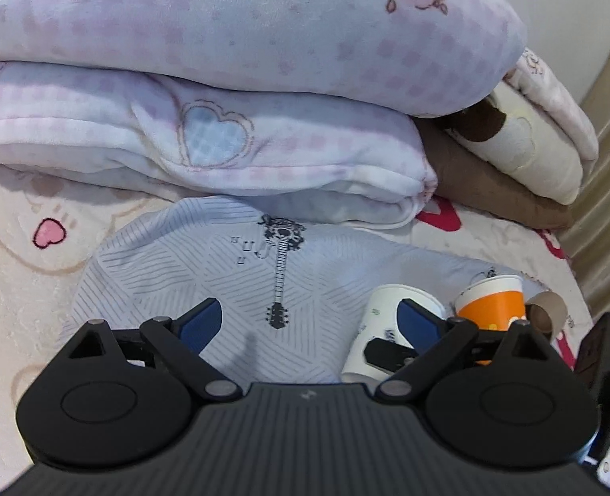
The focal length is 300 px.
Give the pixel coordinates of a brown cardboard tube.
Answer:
[547, 309]

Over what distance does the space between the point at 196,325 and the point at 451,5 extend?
28.4 centimetres

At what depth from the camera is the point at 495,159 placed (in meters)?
0.427

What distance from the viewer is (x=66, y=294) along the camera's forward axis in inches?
7.17

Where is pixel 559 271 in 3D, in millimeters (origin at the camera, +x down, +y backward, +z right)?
(71, -564, 663)

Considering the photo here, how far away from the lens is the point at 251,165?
0.257 m

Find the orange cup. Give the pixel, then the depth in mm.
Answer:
(491,305), 235 mm

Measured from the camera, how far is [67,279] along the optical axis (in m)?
0.190

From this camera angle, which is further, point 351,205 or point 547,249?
point 547,249

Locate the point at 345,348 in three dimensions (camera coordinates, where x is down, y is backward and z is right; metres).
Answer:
(0.083, -0.236, 0.033)

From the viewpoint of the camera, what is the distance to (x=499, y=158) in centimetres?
42.2

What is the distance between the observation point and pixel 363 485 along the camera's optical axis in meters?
0.036

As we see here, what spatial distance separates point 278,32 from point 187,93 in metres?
0.109

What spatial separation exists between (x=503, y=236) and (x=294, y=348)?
524 millimetres

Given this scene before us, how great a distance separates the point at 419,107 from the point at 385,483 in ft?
1.022

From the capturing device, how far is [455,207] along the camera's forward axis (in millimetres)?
513

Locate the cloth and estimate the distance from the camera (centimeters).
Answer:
(183,273), 22.5 centimeters

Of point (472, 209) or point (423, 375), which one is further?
point (472, 209)

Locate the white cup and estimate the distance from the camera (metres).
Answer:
(383, 317), 0.214 metres

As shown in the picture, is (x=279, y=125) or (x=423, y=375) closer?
(x=423, y=375)

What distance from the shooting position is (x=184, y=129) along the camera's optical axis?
23.4 centimetres
